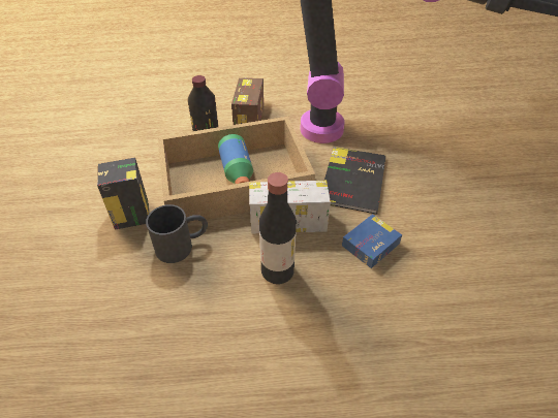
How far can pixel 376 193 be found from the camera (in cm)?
93.6

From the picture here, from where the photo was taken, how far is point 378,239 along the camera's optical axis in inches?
32.77

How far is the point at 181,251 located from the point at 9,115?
0.72m

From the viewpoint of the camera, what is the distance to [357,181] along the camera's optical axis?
96.0 centimetres

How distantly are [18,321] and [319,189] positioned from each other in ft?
1.89

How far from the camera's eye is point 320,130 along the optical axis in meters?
1.04

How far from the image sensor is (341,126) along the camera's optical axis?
105.2 centimetres

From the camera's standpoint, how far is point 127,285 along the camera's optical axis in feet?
2.60

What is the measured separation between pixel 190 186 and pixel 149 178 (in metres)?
0.10

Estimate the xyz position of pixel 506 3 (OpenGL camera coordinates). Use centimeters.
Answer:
(41.3, 37.4, -80.5)

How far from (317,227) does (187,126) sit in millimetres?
460

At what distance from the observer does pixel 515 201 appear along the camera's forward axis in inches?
36.91

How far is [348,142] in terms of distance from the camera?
1063 mm

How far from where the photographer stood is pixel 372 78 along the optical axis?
125.5 cm

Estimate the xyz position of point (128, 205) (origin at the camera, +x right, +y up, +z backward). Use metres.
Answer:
(-0.290, 0.007, -0.841)

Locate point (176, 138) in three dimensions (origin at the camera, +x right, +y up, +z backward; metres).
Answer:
(-0.228, 0.156, -0.962)
